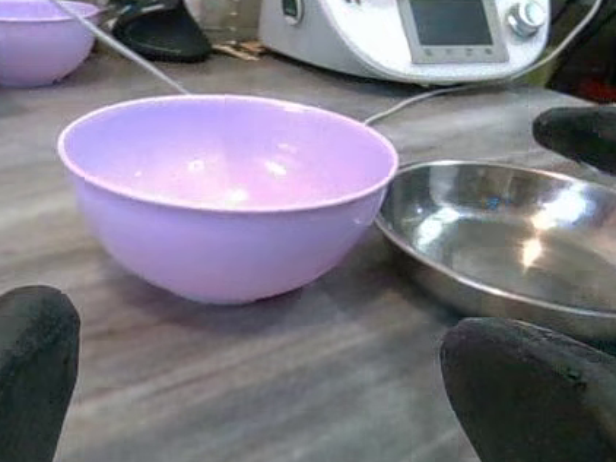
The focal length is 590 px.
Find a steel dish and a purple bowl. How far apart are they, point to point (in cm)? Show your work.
Steel dish: at (546, 243), depth ≈ 29.9 cm
Purple bowl: at (226, 184), depth ≈ 30.7 cm
Gap in the image plane ≈ 16.6 cm
Depth gap = 30.7 − 29.9 = 0.8 cm
Straight-line distance = √(gap in the image plane² + depth gap²) = √(16.6² + 0.8²) = 16.6 cm
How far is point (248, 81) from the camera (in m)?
0.608
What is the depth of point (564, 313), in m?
0.218
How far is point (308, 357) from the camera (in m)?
0.232
